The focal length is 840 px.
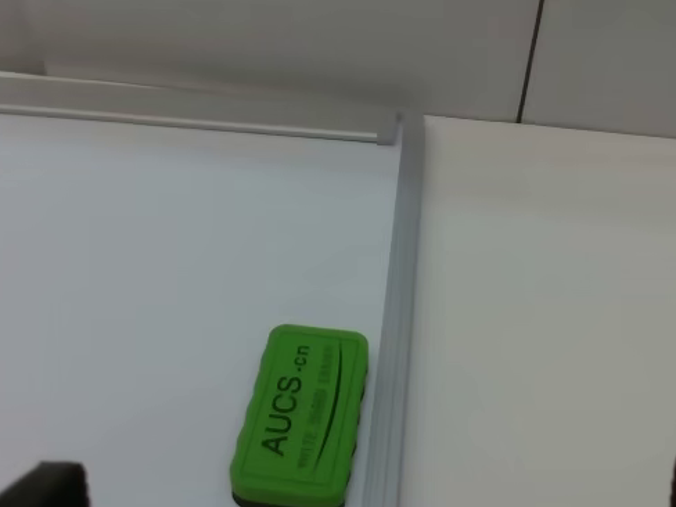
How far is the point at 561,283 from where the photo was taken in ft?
1.818

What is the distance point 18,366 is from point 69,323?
0.130ft

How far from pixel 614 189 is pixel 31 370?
0.421 metres

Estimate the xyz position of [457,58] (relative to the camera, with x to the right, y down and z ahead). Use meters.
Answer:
(0.094, -0.153, 0.671)

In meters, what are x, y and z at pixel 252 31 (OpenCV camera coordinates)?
(-0.067, -0.175, 0.679)

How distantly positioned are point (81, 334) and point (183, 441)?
0.340ft

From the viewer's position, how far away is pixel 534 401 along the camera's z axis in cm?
48.7

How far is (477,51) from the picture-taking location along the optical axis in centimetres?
66.4

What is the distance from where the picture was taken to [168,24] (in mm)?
684

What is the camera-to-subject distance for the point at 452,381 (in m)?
0.495

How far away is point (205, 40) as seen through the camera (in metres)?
0.691

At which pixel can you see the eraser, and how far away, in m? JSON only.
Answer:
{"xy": [301, 419], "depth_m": 0.446}

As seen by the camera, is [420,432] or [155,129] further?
[155,129]

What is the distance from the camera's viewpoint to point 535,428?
0.473 m

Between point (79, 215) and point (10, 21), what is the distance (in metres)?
0.214

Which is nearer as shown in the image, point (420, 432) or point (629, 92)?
point (420, 432)

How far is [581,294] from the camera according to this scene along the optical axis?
54.8 cm
